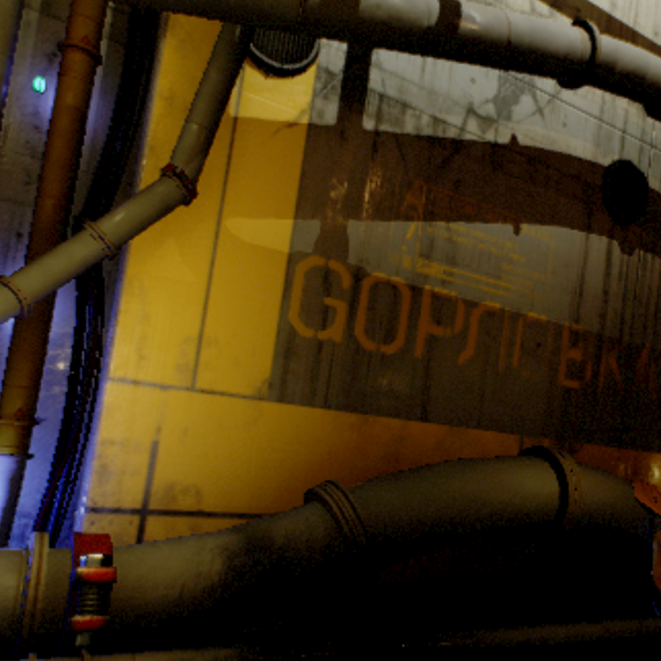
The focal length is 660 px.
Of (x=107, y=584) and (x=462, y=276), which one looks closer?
(x=107, y=584)

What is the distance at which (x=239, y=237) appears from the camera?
621 centimetres

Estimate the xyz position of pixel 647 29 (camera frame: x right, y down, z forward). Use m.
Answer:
(4.25, -4.00, 8.46)

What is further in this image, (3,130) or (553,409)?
(553,409)

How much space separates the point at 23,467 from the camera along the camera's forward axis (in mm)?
5548

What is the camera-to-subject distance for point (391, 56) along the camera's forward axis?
6924mm

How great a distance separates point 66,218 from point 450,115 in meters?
3.91

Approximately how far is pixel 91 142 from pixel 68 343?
174cm

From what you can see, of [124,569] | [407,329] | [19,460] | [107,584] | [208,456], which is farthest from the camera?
[407,329]

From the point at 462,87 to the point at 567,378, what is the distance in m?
3.54

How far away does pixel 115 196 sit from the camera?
6.30 metres

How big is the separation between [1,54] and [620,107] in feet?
22.0

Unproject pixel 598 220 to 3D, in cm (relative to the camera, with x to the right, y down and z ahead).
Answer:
(339, -138, 793)

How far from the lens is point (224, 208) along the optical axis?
6.18 metres

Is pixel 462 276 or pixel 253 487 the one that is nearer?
pixel 253 487

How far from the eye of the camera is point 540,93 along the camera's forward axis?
767cm

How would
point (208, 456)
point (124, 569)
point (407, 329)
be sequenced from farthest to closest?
1. point (407, 329)
2. point (208, 456)
3. point (124, 569)

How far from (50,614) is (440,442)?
3908 millimetres

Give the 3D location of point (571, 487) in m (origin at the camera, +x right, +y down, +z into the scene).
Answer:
(2.30, 1.50, 5.86)

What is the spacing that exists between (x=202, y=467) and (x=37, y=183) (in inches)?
107

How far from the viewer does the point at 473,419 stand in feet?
23.1

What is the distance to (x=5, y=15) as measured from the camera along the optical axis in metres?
5.70

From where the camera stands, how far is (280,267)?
6331 mm
